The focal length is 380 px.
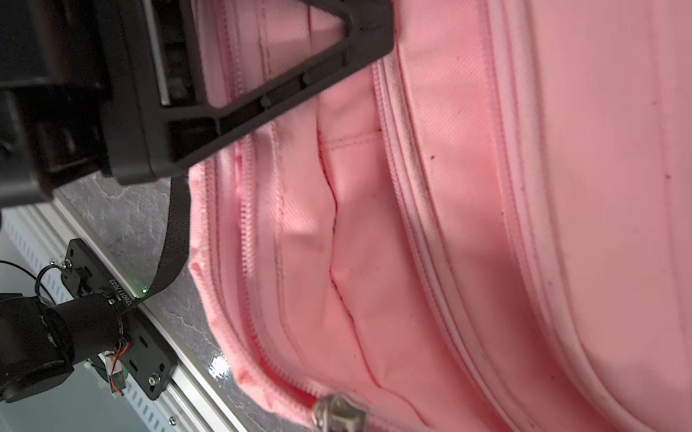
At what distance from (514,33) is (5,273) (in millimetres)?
713

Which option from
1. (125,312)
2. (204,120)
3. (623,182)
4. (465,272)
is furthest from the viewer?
(125,312)

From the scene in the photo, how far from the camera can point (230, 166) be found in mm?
115

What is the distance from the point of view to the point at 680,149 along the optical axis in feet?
0.394

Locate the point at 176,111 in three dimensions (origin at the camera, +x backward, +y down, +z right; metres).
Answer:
(-0.093, -0.024, -0.041)

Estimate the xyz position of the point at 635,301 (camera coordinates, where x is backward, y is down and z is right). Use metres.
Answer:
(-0.128, 0.026, 0.091)

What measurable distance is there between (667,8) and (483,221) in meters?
0.071

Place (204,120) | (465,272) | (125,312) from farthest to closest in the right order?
(125,312) > (465,272) > (204,120)

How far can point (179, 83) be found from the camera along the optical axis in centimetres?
9.6

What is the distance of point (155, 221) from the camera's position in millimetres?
383

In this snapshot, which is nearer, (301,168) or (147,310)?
(301,168)

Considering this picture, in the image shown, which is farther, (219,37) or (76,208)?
(76,208)

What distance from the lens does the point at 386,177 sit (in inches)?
5.85

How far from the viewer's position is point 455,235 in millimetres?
143

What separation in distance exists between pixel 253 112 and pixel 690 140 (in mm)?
125

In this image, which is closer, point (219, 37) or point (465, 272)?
point (219, 37)

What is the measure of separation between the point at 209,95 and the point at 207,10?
2.2 cm

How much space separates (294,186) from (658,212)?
0.363 feet

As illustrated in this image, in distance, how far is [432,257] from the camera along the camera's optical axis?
146 mm

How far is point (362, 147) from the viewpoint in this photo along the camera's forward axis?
0.143 meters

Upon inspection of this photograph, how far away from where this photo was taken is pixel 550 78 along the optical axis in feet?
0.391

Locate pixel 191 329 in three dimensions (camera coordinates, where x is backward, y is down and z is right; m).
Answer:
(-0.379, 0.109, -0.159)

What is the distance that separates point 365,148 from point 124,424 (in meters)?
0.502
